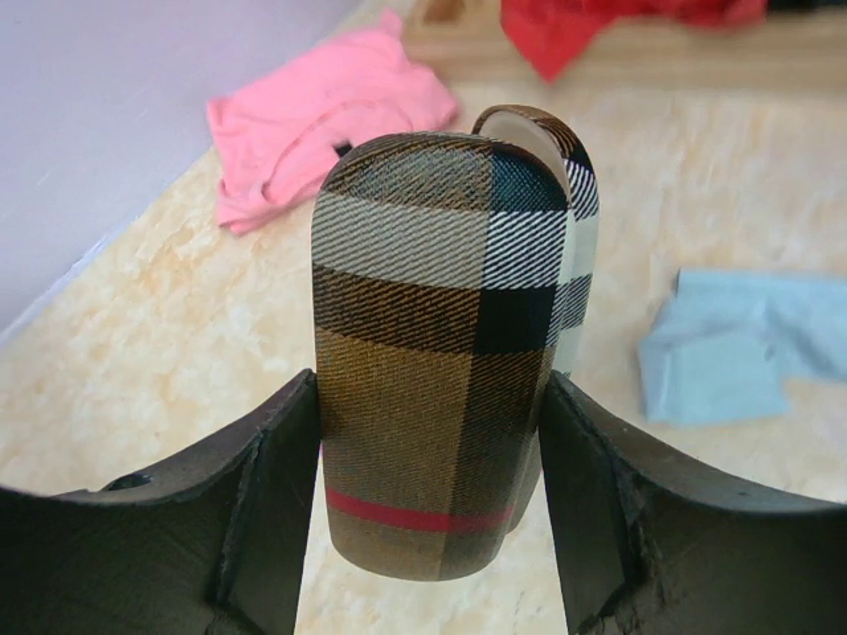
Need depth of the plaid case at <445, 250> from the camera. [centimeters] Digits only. 10.8
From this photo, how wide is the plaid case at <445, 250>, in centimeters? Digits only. 5.7
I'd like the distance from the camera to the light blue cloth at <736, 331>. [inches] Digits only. 12.1
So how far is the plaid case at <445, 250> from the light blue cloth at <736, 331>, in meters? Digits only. 0.271
